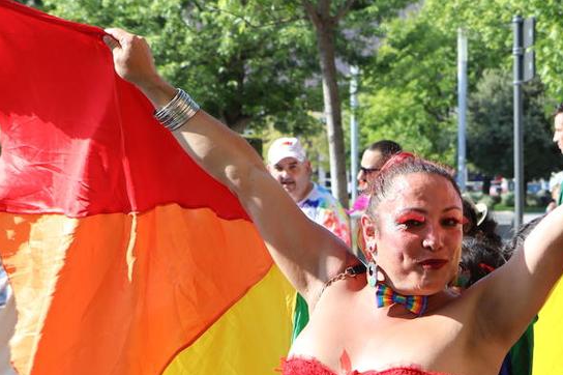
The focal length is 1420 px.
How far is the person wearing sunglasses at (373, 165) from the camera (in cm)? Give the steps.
Endpoints: (395, 142), (351, 211)
Physical span ~ 37.7 cm
Span in the image = sqrt((395 - 351)**2 + (211 - 142)**2) = 82 px
Distance from the camera = focal length * physical span / span in the image = 1420 * 37.7 / 82 = 652.9 cm
